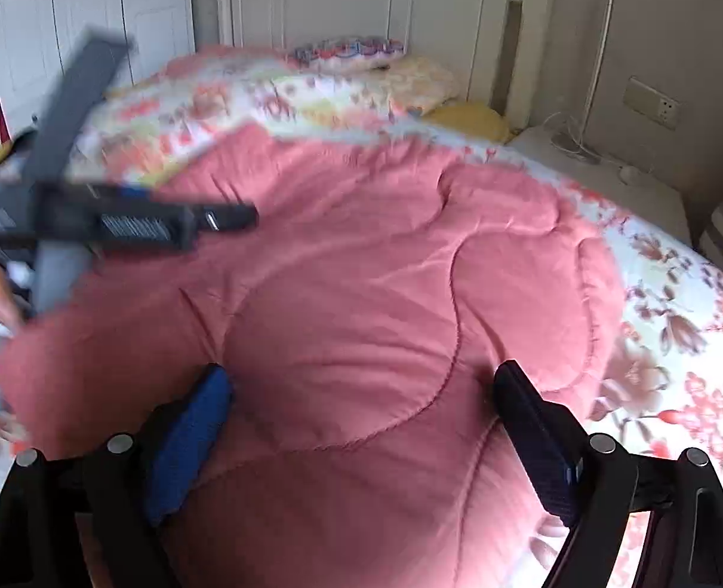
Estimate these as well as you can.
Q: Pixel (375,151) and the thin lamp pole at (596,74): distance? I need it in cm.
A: 89.6
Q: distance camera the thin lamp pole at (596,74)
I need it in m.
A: 0.684
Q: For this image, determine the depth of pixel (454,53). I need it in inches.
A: 36.5
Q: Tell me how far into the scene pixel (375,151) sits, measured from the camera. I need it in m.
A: 0.221
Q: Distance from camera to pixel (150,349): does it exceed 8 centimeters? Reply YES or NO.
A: YES
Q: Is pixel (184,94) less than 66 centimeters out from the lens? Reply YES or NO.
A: YES
